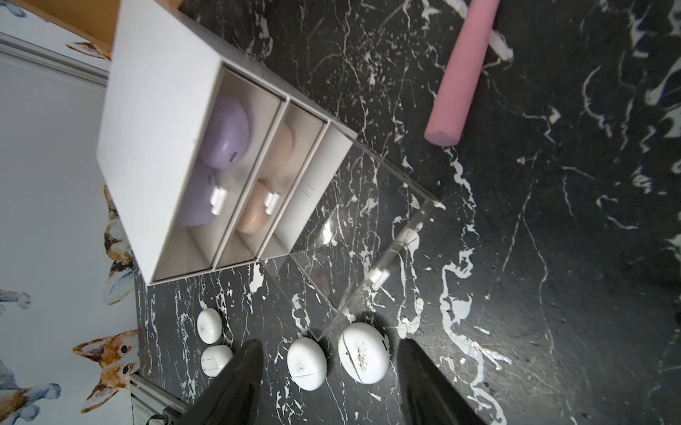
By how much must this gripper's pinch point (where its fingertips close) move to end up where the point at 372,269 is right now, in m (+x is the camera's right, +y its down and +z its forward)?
(0.038, -0.005, 0.119)

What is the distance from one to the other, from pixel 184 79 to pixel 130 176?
0.103m

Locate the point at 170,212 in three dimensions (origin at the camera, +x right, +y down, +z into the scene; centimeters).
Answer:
(-10.6, -0.1, 15.8)

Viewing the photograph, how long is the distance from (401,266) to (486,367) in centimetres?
9.1

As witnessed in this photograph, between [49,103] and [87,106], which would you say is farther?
[87,106]

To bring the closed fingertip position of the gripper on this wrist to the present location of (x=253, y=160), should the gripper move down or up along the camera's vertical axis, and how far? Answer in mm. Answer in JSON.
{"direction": "up", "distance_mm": 88}

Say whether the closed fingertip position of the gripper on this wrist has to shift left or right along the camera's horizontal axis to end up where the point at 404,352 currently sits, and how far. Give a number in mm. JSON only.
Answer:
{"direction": "right", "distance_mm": 27}

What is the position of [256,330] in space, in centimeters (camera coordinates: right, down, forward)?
(-10.0, 14.7, 32.7)

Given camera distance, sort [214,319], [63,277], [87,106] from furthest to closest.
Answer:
[87,106], [63,277], [214,319]

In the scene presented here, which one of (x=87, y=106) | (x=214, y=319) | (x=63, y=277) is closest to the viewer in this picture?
(x=214, y=319)

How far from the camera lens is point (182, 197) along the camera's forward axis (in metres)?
0.156

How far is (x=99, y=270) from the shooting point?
1.934 feet

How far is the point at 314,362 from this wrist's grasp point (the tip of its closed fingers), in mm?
183

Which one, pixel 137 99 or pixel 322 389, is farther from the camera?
pixel 322 389

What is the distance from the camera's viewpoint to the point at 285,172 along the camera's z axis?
0.693 ft

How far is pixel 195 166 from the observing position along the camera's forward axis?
16.7cm

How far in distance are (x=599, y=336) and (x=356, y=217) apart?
181 millimetres

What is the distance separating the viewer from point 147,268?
0.574 feet

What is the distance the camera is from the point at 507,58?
0.170 meters

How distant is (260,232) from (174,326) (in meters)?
0.379

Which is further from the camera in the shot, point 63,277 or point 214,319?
point 63,277

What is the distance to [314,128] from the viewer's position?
195 millimetres

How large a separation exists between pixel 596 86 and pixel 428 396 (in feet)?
0.649

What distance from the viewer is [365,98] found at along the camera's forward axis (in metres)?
0.231

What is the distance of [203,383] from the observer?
40.7 cm

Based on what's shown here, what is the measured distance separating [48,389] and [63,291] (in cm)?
18.8

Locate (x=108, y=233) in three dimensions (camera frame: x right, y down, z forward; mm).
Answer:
(-568, 45, 611)
